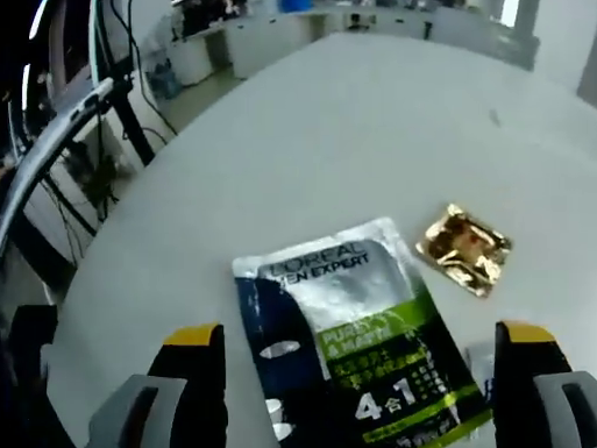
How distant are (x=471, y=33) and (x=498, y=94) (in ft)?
1.995

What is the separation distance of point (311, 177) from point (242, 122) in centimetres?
15.4

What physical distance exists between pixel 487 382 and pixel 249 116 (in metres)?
0.368

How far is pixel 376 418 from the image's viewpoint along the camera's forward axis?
0.096 m

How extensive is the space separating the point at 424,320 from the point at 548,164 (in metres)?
0.273

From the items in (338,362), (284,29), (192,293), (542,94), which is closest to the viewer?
(338,362)

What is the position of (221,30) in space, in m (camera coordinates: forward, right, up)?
(2.357, -1.158, 2.427)

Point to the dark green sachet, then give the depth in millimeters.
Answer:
(356,363), 117 millimeters

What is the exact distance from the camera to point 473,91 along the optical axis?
0.999ft

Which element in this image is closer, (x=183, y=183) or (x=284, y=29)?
(x=183, y=183)

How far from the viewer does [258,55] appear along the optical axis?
212.5cm

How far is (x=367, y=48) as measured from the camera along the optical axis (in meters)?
0.498

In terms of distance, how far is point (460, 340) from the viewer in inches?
4.40

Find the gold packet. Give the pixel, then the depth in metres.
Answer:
(463, 249), 0.146 metres

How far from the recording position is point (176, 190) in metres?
0.241

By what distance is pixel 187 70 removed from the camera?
255.0cm

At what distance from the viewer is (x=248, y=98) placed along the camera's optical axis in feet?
1.167

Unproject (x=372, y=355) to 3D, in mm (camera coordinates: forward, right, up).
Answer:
(118, 38, -73)

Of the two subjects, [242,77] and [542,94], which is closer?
[542,94]
